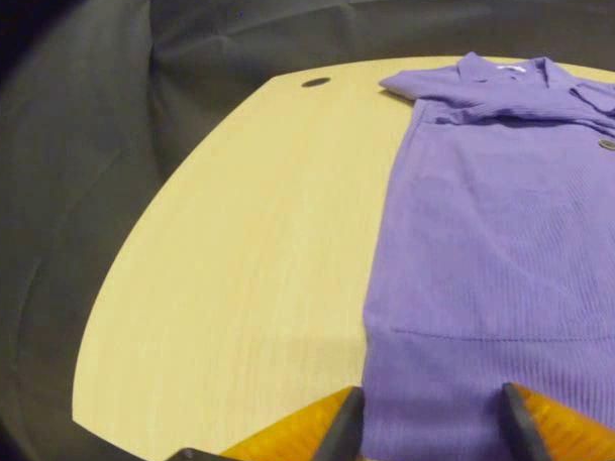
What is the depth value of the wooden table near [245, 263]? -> The depth is 26.7 cm.
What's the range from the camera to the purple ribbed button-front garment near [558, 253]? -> 16.6 cm, roughly.
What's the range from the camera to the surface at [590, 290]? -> It's about 13.8 cm away.
